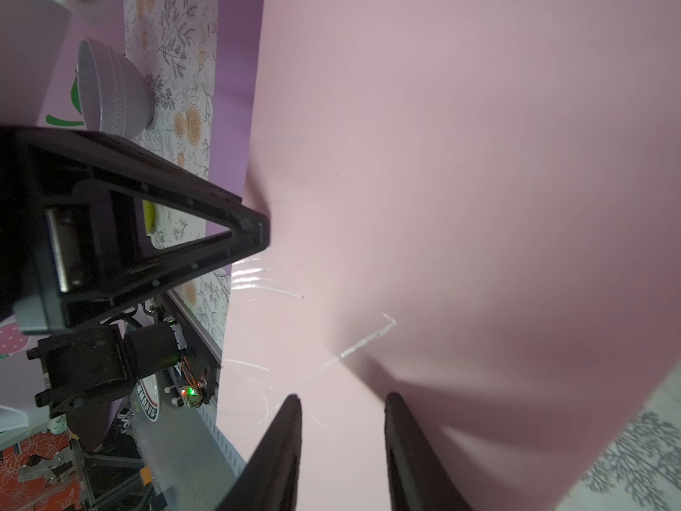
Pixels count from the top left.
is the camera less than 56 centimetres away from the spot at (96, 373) Yes
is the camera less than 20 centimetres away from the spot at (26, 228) Yes
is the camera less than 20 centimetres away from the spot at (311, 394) Yes
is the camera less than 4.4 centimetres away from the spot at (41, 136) No
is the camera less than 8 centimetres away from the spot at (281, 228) No
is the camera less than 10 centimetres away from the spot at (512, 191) Yes
